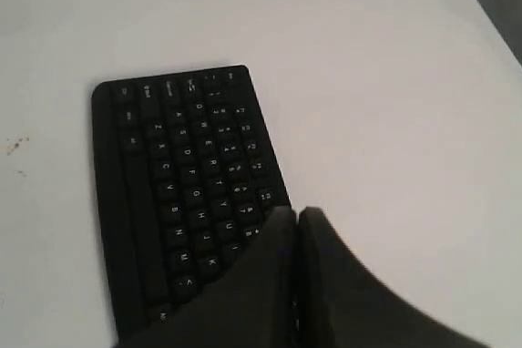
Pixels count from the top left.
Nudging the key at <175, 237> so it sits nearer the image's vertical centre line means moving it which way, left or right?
Right.
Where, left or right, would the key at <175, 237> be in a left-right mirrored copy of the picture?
Right.
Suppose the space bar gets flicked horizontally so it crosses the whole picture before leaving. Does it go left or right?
Right.
